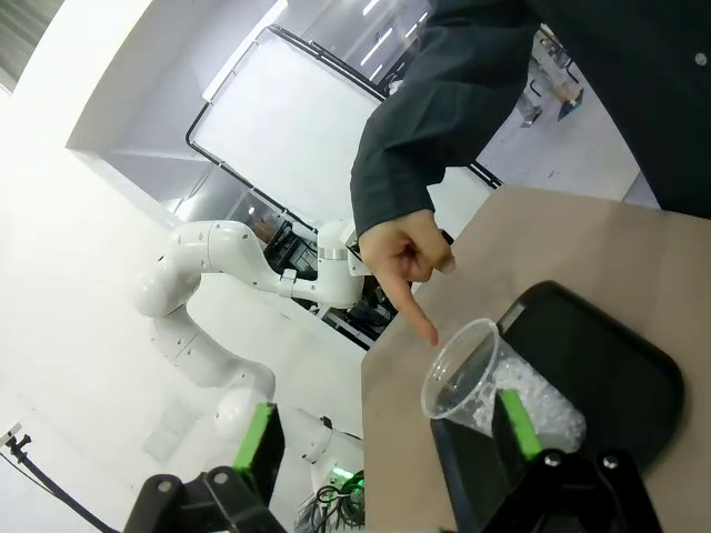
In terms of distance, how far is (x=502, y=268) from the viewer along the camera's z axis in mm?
668

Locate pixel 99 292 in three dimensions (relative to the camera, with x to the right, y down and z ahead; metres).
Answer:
(-1.388, 0.071, 1.844)

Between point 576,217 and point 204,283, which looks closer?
point 576,217

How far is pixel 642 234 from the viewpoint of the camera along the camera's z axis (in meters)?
0.387

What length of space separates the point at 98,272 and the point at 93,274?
3.6 centimetres

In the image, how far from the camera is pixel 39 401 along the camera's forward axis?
1.976 m

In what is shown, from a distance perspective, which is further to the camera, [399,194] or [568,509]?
[399,194]

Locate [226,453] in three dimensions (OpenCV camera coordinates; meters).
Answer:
(-0.740, 0.994, 2.040)

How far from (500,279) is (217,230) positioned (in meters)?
0.539

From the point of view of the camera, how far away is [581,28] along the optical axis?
0.312 meters

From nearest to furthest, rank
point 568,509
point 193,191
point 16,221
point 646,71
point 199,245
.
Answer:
point 568,509 < point 646,71 < point 199,245 < point 16,221 < point 193,191

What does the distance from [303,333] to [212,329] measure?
1.507ft

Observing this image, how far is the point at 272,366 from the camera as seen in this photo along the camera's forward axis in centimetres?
189.7

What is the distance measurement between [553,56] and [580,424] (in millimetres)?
4016

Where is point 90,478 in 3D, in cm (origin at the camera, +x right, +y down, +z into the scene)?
(-186.9, 140.0, 210.7)

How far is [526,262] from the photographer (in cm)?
60.6

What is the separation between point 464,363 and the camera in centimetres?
33.8

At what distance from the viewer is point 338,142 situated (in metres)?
2.248

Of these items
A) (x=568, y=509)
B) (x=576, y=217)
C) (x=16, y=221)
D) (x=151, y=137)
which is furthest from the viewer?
(x=151, y=137)

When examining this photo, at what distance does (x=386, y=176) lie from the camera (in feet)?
1.271

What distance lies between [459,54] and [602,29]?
6.47 inches

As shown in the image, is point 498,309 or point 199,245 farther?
point 199,245

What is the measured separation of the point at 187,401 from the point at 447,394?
6.555 ft
